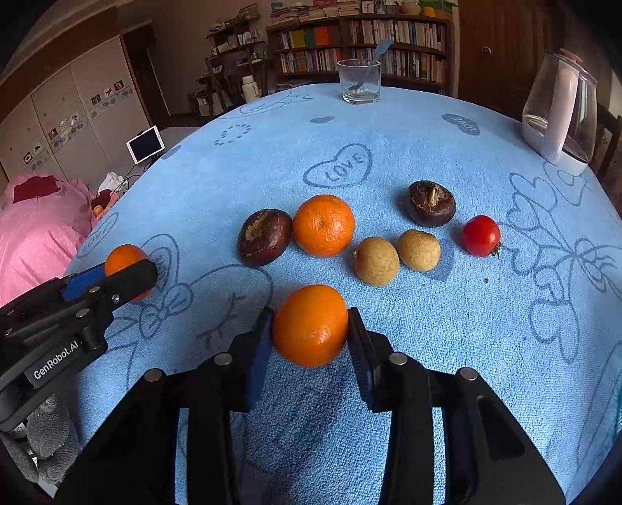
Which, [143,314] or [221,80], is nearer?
[143,314]

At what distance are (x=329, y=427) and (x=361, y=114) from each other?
1.170 feet

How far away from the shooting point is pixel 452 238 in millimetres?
152

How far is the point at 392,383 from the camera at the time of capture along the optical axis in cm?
6.8

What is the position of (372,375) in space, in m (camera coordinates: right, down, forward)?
(0.021, 0.040, 0.070)

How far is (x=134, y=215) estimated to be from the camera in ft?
0.73

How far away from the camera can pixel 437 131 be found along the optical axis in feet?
0.82

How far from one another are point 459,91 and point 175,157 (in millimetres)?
1963

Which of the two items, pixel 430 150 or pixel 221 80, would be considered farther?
pixel 221 80

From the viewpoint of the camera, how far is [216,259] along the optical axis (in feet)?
0.56

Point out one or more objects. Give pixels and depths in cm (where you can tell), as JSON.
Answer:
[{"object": "clear jug", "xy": [560, 113]}, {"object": "tablet", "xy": [146, 144], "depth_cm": 109.8}, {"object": "blue cloth", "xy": [389, 155], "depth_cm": 22.1}, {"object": "red tomato", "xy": [481, 235], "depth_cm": 12.6}, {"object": "spoon", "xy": [383, 48]}]

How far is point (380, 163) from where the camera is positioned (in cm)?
21.5

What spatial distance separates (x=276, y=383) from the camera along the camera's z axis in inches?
4.37

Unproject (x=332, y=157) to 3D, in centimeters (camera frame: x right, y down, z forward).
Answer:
(2.4, -9.9, 23.0)

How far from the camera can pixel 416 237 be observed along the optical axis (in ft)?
0.43

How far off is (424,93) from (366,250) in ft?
1.46

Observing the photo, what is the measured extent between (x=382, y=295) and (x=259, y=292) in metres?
0.08

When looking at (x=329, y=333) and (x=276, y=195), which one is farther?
(x=276, y=195)
